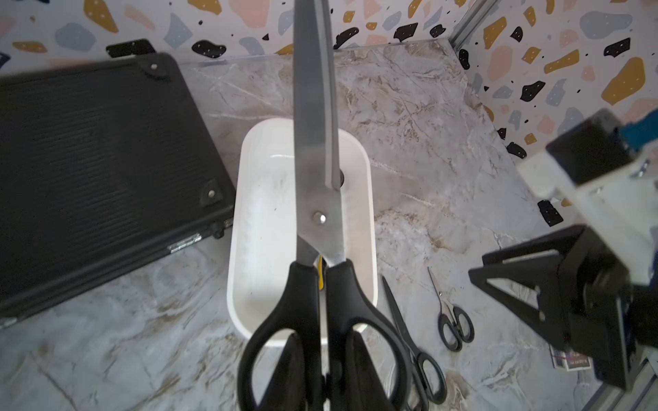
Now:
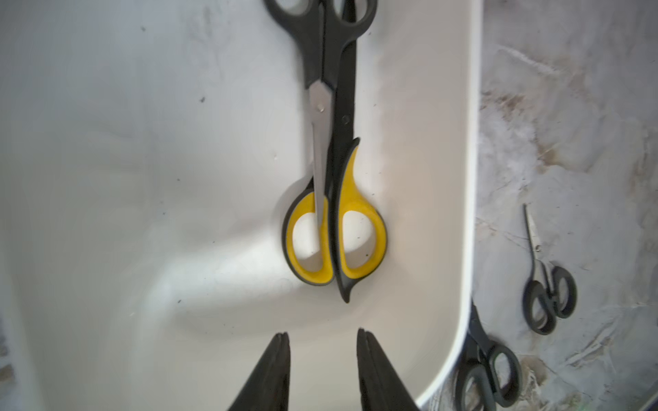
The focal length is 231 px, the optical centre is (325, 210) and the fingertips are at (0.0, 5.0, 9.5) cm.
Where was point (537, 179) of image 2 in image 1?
[433, 254]
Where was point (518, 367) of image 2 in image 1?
[441, 374]
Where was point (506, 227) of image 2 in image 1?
[419, 279]
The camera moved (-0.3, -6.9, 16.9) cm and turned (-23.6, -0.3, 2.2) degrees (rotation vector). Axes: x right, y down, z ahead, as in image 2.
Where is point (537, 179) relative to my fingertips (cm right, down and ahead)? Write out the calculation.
In image 1: (433, 254)
Lens distortion: small
Without the rotation = (433, 254) rotated by (23.6, 0.3, -2.2) degrees = (435, 153)
Disparity in x = 435 − 537 = -102 px
Pixels from centre = 435 − 325 = 110 px
Depth = (focal length × move right − pixels from centre × move ahead) ÷ disparity = (231 × (-0.3) − 110 × 16.9) ÷ (-102) = (-69.3 − 1859) ÷ (-102) = -1928.3 ÷ (-102) = 18.9 cm
Right of the camera = (x − centre x) × depth ÷ focal length = (537 − 325) × 18.9 ÷ 231 = 17.3 cm
Down from the camera = (y − centre y) × depth ÷ focal length = (179 − 210) × 18.9 ÷ 231 = -2.5 cm
From the fingertips = (right, down, depth) − fingertips = (17.3, -2.5, 18.9) − (0.0, 5.0, 9.5) = (17.3, -7.5, 9.4) cm
Between the fingers? no
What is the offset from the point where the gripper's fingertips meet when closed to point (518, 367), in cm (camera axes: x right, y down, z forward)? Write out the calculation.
In image 1: (441, 374)
Lens distortion: small
Without the rotation = (441, 374) rotated by (23.6, 0.3, -2.2) degrees = (427, 255)
Disparity in y = 255 − 367 = -112 px
Pixels from centre = 255 − 210 = 45 px
Depth = (focal length × move down − pixels from centre × move ahead) ÷ disparity = (231 × (-6.9) − 45 × 16.9) ÷ (-112) = (-1593.9 − 760.5) ÷ (-112) = -2354.4 ÷ (-112) = 21.0 cm
Right of the camera ≈ 17.7 cm
Down from the camera ≈ 13.4 cm
From the fingertips = (right, down, depth) − fingertips = (17.7, 13.4, 21.0) − (0.0, 5.0, 9.5) = (17.7, 8.4, 11.5) cm
Between the fingers? no
